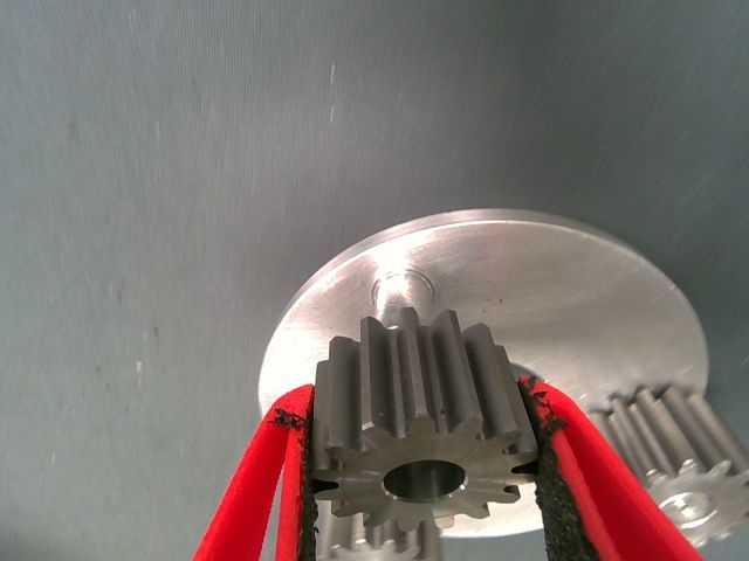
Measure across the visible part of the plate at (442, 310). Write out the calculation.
Real size ≈ 11.8 cm
Edge pixels: (285, 311), (691, 309)
Apparent size = √((691 - 285)² + (311 - 309)²) = 406 px
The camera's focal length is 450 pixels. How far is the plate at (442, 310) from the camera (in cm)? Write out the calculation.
Depth = focal length × real size / apparent size = 450 × 11.8 / 406 = 13.1 cm
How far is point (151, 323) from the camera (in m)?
0.14
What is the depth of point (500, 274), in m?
0.12
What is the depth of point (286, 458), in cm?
7.5
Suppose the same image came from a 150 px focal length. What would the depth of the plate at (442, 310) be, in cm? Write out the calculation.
Depth = focal length × real size / apparent size = 150 × 11.8 / 406 = 4.4 cm
